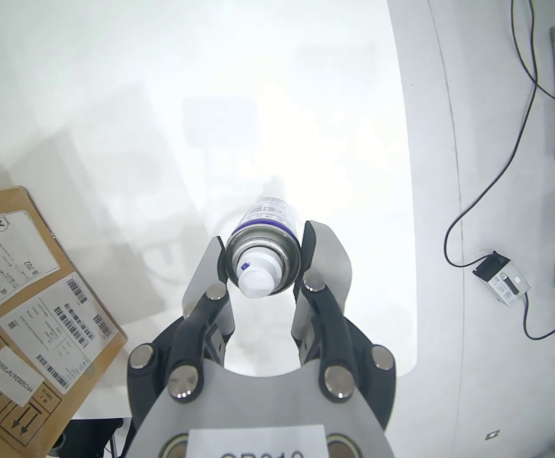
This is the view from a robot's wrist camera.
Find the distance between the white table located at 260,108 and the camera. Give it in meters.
0.181 m
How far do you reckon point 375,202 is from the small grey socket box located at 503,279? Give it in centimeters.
114.8 cm
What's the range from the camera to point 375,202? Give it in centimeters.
20.9 cm
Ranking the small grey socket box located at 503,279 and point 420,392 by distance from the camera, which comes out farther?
point 420,392
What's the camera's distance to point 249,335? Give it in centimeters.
27.8 cm
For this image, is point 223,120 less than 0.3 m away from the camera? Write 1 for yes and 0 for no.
1
